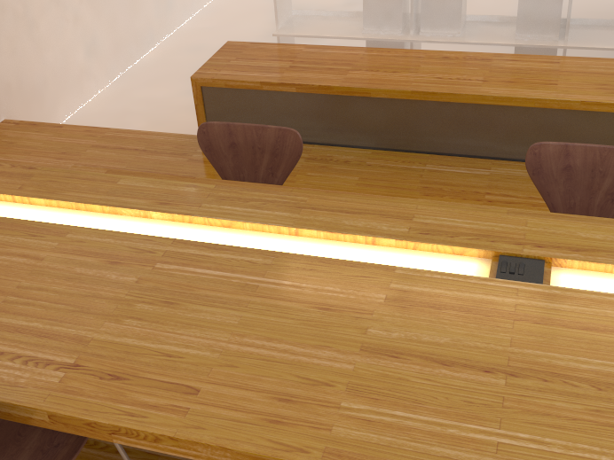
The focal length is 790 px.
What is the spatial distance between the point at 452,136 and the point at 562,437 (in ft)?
8.91

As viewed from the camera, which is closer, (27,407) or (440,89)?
(27,407)

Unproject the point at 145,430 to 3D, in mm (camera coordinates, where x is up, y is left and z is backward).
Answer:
(-324, 261, -1277)

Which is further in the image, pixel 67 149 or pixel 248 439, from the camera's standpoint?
pixel 67 149

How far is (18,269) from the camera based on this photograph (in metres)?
1.68

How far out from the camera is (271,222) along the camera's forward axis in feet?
5.80

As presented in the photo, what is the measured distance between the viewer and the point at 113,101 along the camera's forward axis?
535 cm

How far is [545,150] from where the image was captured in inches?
97.0

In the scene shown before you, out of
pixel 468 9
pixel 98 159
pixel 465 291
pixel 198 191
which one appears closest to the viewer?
pixel 465 291

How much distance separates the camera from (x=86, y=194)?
1.92 metres

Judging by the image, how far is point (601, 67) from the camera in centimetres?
378

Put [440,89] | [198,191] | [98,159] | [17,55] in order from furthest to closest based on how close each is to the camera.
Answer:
[17,55] → [98,159] → [440,89] → [198,191]

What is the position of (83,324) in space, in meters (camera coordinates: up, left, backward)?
(-0.18, 0.43, -1.51)

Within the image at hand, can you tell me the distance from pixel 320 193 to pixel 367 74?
1.62 m

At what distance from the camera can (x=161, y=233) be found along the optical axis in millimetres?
1797

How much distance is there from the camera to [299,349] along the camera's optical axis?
4.63 ft

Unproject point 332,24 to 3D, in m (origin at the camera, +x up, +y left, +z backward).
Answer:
(1.33, -0.16, -5.05)

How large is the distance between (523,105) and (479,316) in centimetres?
236

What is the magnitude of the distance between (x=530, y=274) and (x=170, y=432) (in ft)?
2.49

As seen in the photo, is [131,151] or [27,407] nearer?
[27,407]

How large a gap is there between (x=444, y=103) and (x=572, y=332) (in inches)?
96.3

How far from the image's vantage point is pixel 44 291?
5.27ft

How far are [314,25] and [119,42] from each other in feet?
5.05
